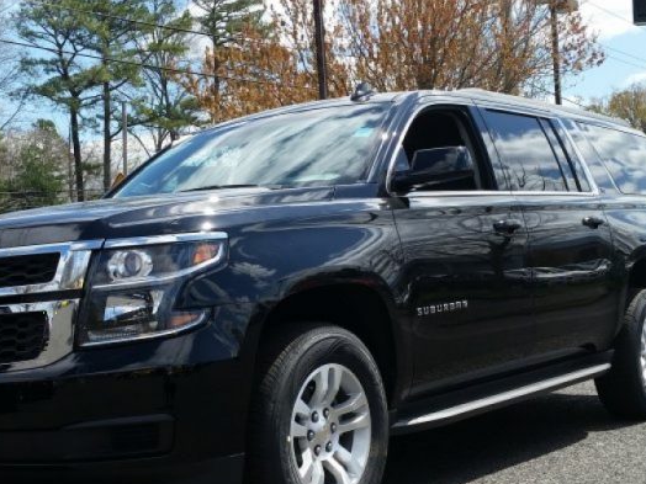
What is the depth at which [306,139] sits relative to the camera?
482cm

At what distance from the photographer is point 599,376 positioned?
5898mm

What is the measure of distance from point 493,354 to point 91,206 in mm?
2107

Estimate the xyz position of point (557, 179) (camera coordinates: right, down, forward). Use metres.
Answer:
(1.39, -0.37, 5.79)

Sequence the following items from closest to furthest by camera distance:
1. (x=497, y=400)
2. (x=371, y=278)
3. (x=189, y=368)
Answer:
(x=189, y=368) < (x=371, y=278) < (x=497, y=400)

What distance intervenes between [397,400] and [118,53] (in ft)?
162

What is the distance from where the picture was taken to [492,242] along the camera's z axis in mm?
4848

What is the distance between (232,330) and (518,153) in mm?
2650

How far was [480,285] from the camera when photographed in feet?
15.4

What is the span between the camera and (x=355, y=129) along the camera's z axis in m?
4.76

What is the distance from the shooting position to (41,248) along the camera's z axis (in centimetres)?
337

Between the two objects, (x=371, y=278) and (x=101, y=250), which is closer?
(x=101, y=250)

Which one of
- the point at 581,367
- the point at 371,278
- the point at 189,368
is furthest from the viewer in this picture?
the point at 581,367

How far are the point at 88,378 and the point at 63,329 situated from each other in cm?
20

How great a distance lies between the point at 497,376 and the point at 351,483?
1310 millimetres

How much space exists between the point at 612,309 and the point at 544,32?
19061 millimetres

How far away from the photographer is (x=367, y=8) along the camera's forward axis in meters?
22.8

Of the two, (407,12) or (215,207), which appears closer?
(215,207)

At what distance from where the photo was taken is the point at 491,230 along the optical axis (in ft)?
16.0

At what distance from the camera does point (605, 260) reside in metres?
5.82

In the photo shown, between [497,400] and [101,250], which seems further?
[497,400]

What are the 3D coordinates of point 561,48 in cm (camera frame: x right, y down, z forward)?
(598, -486, 2459)

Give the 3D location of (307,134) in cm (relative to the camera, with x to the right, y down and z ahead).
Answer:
(-8, -54, 486)
